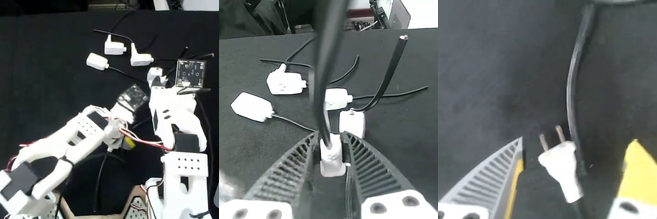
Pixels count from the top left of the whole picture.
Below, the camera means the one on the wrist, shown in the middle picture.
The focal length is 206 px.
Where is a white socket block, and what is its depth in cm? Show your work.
Position in the image: (352, 122)
Opposite edges: (339, 124), (364, 124)
Span in pixels = 364 - 339 = 25 px
Actual span ~ 3.1 cm
Distance from the camera = focal length * actual span / span in pixels = 206 * 3.1 / 25 = 25.5 cm
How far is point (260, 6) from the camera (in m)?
0.596
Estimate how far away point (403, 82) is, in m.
0.325
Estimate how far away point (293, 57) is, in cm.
35.0
